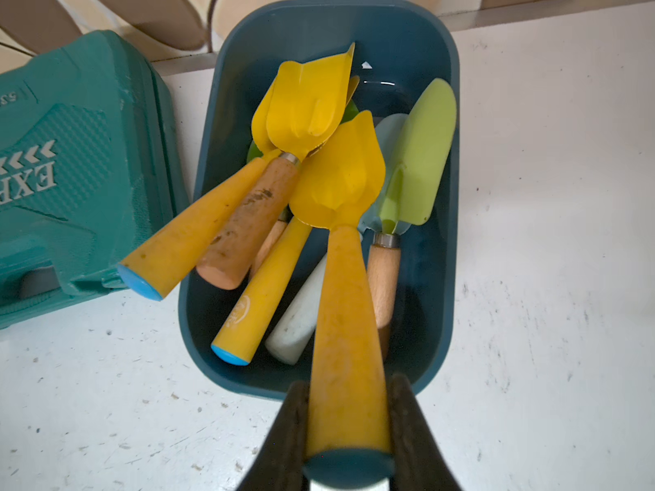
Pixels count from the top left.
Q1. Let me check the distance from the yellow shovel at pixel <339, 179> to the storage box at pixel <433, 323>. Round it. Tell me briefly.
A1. approx 0.10 m

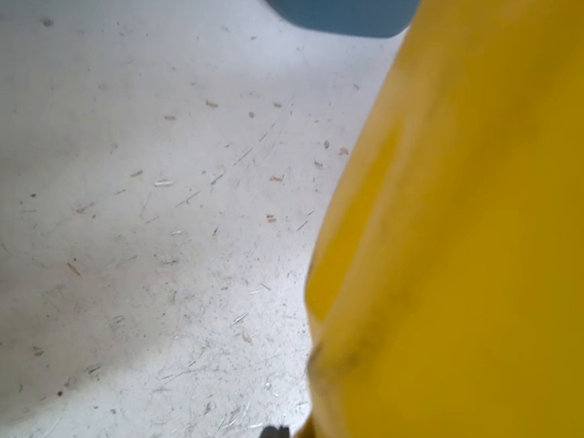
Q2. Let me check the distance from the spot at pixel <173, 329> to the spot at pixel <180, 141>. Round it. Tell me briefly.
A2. approx 0.09 m

